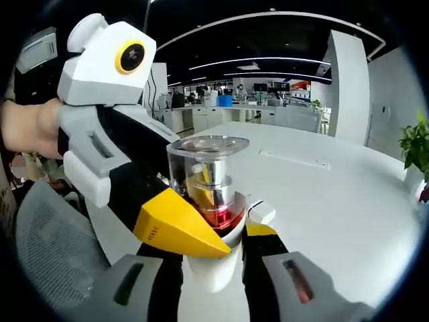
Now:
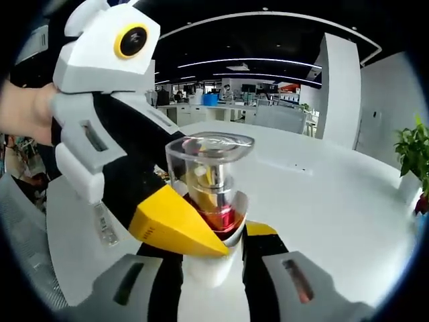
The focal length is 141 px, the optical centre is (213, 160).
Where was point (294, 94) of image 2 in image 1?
[305, 91]
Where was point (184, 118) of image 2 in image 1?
[201, 119]
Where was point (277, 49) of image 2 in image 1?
[286, 48]
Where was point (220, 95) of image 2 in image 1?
[233, 95]
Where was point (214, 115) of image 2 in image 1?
[230, 115]
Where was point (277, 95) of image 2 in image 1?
[289, 93]
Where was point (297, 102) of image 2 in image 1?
[308, 99]
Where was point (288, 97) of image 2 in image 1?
[299, 94]
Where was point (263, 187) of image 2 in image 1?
[295, 178]
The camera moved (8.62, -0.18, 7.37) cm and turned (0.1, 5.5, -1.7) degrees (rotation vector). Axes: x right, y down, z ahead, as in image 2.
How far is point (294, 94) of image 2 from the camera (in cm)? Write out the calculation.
In image 1: (305, 91)
Lens distortion: too large to triangulate
Estimated depth ≈ 435.3 cm
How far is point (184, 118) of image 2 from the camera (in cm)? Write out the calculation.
In image 1: (201, 119)
Lens distortion: small
With the camera's turn undone = (201, 119) rotated by (-0.1, -5.5, 1.7) degrees = (188, 118)
Disparity in x = 188 - 184 = 4 px, too small to triangulate
Estimated depth ≈ 291.1 cm
